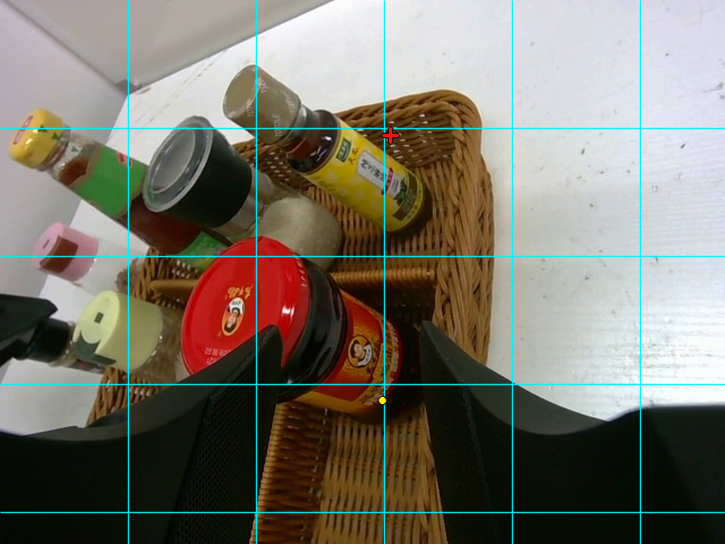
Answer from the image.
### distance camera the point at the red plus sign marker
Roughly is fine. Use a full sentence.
The point at the red plus sign marker has a depth from the camera of 316 millimetres.

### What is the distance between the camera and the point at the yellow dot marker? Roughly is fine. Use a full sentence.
Relative to the camera, the point at the yellow dot marker sits at a depth of 232 millimetres.

